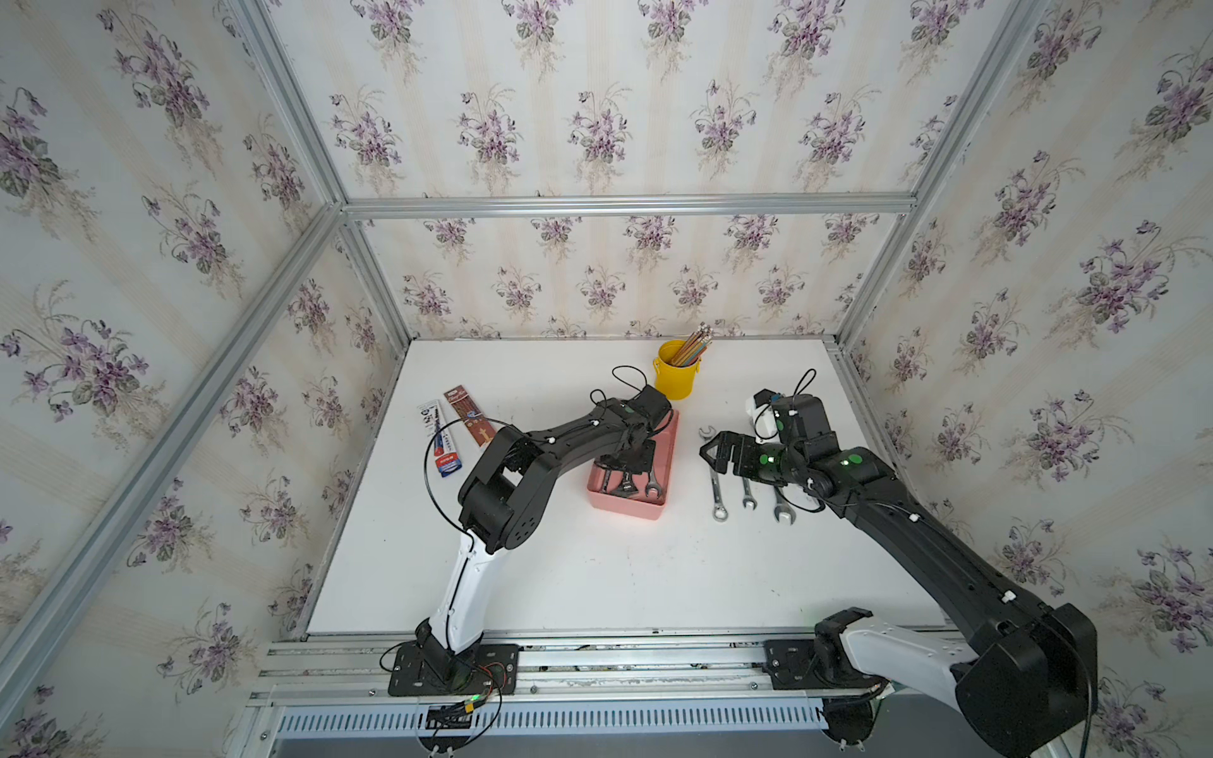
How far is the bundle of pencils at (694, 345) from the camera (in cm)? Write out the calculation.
Opposite edges: (680, 366), (708, 324)
Actual size ≈ 11.3 cm
Apparent size = √((708 − 680)² + (366 − 324)²) = 50 px
Focal length ≈ 460 px
Distance = focal length × actual size ÷ apparent size = 460 × 11.3 ÷ 50 = 104.0 cm
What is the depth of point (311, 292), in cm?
89.8
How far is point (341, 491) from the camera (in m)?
0.984
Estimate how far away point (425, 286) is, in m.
1.134
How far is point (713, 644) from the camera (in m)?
0.787
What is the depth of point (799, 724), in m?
0.709
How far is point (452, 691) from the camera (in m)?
0.715
